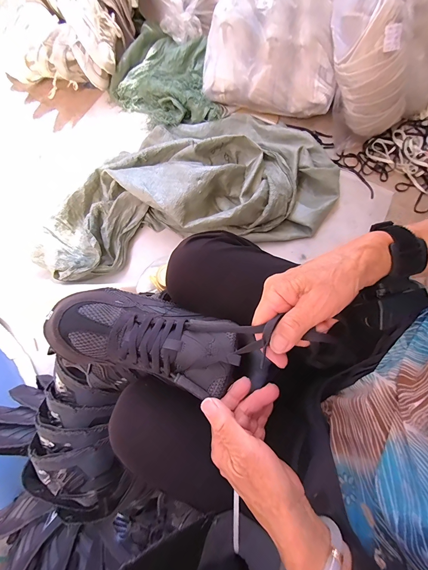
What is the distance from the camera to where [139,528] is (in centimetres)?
50.1

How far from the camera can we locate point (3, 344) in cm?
73.9

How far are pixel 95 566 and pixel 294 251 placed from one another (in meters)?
0.811

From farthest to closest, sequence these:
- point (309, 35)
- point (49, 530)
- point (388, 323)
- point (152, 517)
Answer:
point (309, 35)
point (49, 530)
point (152, 517)
point (388, 323)

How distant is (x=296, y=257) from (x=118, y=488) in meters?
0.657

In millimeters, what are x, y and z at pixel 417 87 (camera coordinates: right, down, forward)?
(619, -599, 828)

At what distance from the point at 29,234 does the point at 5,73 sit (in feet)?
2.279

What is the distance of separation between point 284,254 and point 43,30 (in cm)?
114.9

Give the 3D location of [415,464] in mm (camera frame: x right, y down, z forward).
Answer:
(189, 168, 255)

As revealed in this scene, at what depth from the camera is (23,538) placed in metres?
0.497

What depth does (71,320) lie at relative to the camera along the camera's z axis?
28.4 centimetres

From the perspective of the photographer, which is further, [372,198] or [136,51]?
[136,51]

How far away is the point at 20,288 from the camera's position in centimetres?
78.5

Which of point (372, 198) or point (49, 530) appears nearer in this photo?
point (49, 530)

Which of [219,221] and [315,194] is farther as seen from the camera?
[315,194]

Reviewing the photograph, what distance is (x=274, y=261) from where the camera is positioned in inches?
14.21

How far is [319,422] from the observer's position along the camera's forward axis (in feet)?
1.136

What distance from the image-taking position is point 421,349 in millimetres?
310

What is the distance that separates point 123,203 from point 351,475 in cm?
73.2

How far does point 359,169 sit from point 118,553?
1123 mm

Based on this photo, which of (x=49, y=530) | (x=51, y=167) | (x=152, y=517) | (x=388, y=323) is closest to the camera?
(x=388, y=323)

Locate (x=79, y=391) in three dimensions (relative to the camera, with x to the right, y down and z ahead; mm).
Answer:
(-199, 159, 405)

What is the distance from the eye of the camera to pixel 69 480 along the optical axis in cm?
38.5
